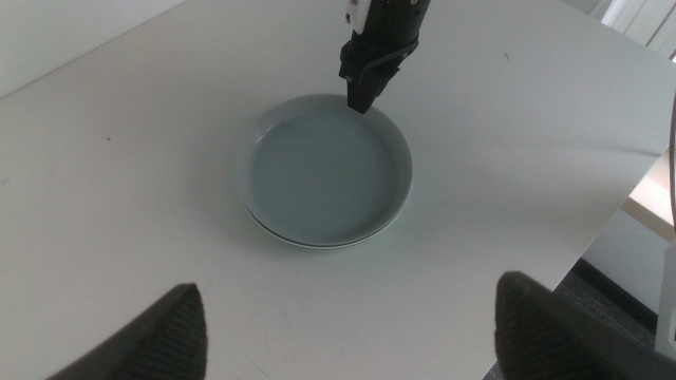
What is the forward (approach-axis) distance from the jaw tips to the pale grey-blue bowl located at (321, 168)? 40.9 centimeters
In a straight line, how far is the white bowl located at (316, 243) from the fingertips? 35.2 centimeters
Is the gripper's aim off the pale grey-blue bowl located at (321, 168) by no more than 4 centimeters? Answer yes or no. no
